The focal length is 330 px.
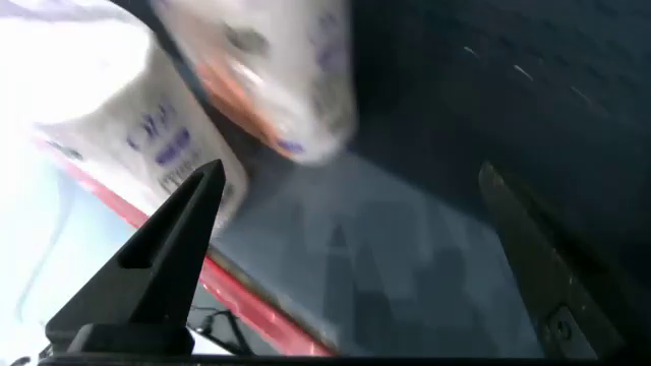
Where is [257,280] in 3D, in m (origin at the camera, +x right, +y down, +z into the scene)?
(-0.051, 0.073, 0.249)

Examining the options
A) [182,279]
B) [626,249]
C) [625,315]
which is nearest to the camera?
[625,315]

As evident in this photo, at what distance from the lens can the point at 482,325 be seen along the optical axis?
226mm

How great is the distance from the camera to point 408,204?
0.893 feet

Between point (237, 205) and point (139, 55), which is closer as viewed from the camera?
point (139, 55)

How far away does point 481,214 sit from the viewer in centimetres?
26.4

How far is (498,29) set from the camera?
316 millimetres

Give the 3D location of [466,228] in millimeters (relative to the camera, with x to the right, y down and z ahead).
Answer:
(111, 35, 259)

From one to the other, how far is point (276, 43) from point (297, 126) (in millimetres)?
76

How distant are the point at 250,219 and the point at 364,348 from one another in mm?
131

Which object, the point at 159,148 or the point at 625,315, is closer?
the point at 625,315

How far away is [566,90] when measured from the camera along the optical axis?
0.961 feet

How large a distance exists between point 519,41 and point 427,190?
0.17m

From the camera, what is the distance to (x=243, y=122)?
30.2 cm

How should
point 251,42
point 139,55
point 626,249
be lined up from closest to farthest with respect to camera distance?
point 139,55 < point 251,42 < point 626,249

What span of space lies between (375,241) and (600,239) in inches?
6.64

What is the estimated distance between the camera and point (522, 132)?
296 millimetres

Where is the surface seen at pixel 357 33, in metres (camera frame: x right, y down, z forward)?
(0.036, -0.168, 0.368)

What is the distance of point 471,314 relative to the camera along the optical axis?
229 mm

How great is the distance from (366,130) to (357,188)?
0.06 meters

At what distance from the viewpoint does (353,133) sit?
310 mm

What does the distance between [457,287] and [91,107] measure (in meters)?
0.24
